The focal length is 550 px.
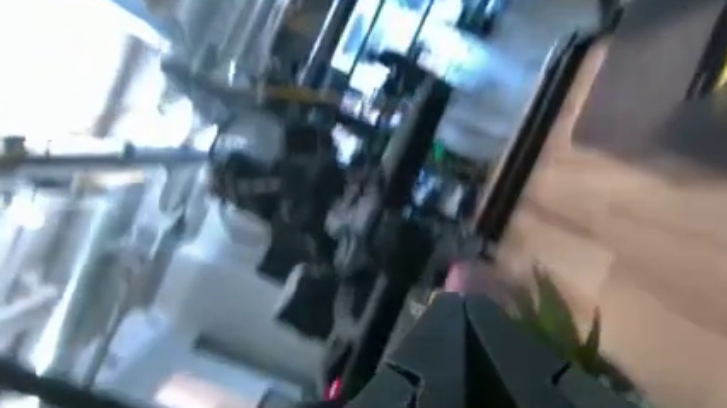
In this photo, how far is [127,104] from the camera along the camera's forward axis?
185.26 inches

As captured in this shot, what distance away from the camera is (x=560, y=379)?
68mm

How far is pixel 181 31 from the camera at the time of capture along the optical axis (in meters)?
4.741

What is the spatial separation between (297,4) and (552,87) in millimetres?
4299

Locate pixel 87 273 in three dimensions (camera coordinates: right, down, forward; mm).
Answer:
(-2193, 565, 4631)

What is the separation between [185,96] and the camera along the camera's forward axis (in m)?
4.784

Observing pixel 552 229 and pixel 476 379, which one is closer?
pixel 476 379

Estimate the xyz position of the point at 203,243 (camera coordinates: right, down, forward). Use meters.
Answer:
(-1.304, 0.329, 4.723)

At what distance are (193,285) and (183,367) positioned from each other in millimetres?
656

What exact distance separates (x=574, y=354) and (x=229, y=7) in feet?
16.107

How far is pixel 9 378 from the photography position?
0.738 metres

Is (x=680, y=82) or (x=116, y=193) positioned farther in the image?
(x=116, y=193)

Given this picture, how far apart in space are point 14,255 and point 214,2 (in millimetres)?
2502

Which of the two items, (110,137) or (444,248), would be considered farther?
(110,137)

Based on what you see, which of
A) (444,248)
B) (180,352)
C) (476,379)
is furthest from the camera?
(180,352)

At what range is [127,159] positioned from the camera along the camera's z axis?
4.672 metres

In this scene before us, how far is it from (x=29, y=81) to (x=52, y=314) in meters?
1.797

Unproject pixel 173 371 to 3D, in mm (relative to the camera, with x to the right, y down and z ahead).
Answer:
(-1480, 1317, 4461)

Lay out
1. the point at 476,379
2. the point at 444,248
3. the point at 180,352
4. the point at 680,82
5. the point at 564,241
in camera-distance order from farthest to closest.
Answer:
the point at 180,352, the point at 444,248, the point at 564,241, the point at 680,82, the point at 476,379

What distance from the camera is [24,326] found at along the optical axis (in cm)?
449.5

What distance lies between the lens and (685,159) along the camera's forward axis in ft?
1.199

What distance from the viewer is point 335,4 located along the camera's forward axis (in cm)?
467.2

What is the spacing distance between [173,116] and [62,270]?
4.917ft
